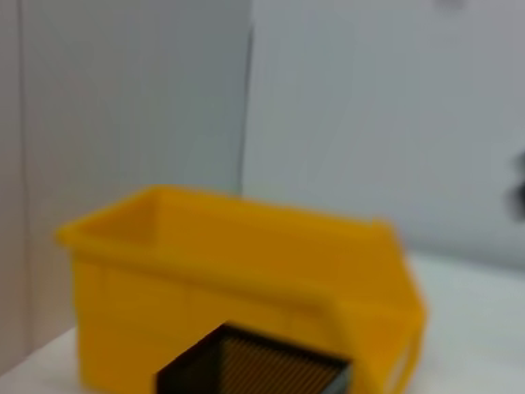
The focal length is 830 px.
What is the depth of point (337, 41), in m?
0.854
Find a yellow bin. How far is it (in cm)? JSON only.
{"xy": [175, 262], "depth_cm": 49.4}
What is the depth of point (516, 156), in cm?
82.1
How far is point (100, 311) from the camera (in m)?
0.536
